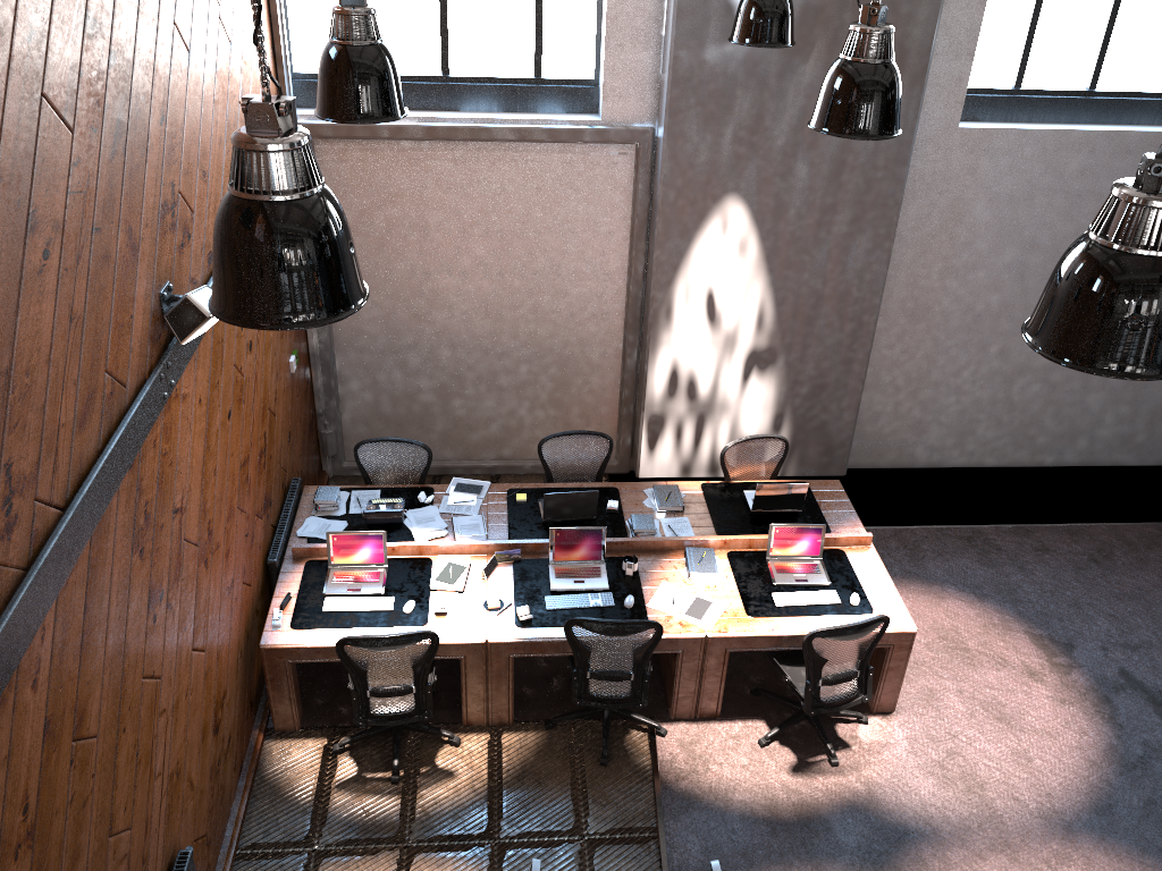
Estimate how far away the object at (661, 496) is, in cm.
755.9
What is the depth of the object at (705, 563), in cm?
685.4
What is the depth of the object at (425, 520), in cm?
720.8
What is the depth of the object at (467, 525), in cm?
714.4
